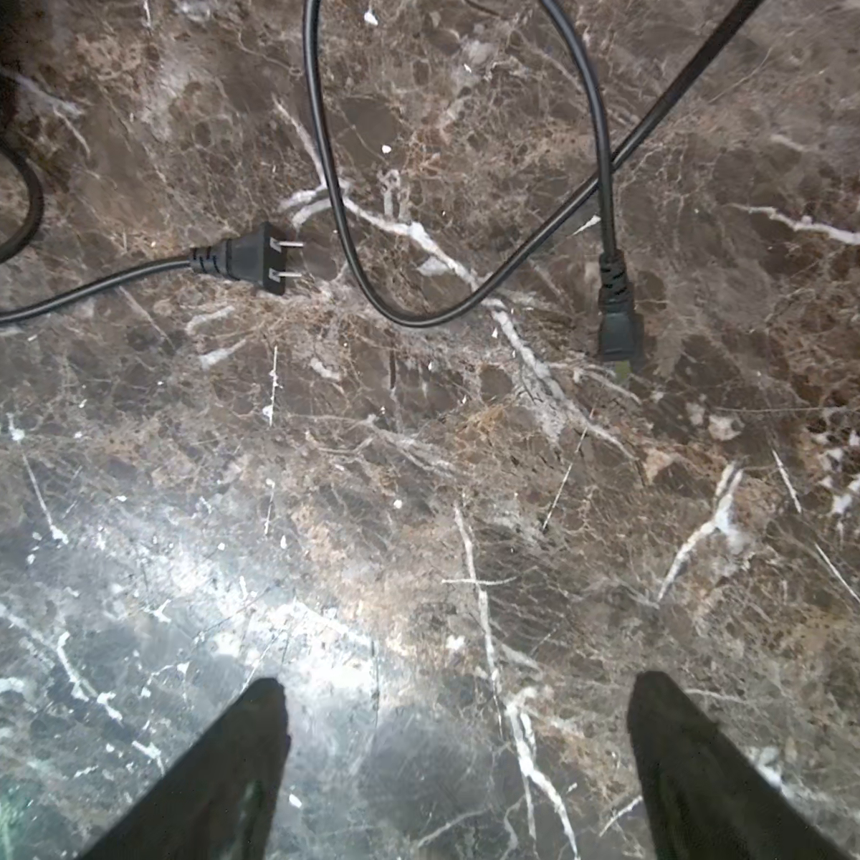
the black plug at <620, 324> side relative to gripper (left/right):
right
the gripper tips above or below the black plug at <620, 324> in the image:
below
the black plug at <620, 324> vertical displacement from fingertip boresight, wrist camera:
2.9 cm up
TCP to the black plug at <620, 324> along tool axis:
15.6 cm
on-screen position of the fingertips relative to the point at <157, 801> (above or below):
above
